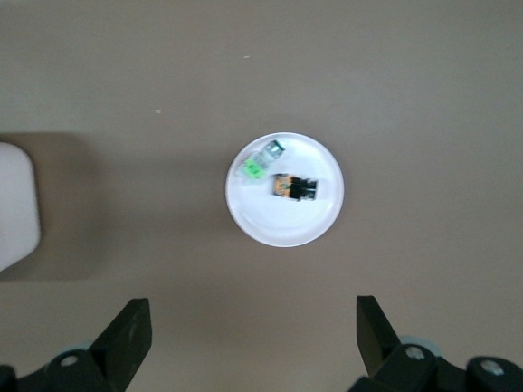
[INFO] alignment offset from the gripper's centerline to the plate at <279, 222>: 2 cm to the right; 6 cm down
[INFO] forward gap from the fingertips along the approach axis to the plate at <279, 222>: 41 cm
